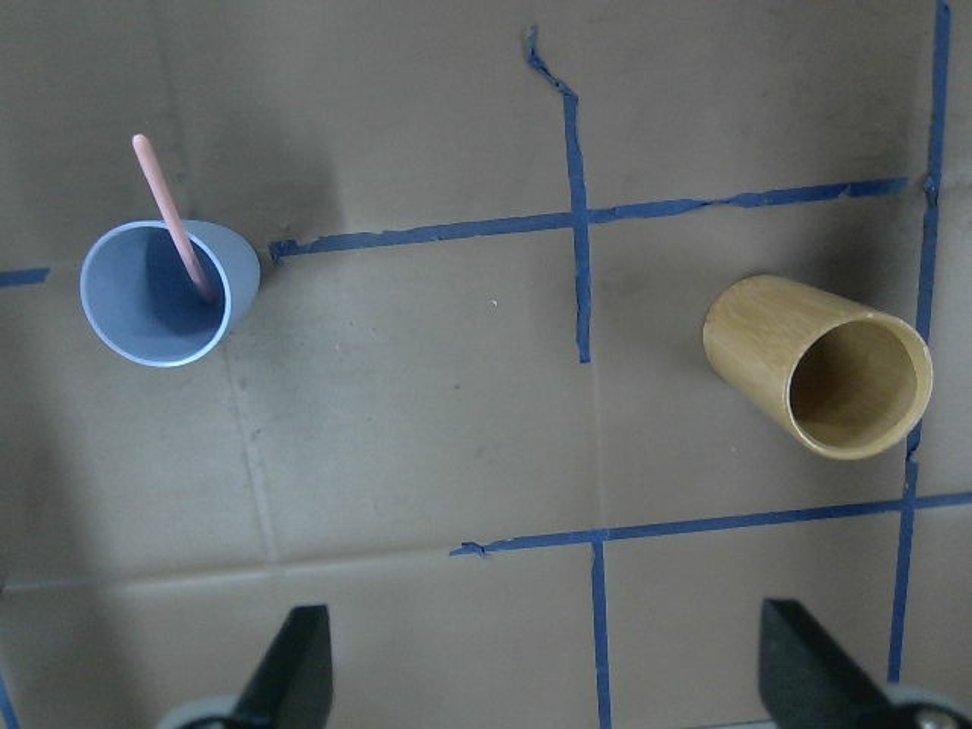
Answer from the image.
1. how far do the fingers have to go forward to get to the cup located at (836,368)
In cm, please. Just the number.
29.3
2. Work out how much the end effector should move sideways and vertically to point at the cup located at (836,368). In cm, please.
right by 20.9, then up by 2.9
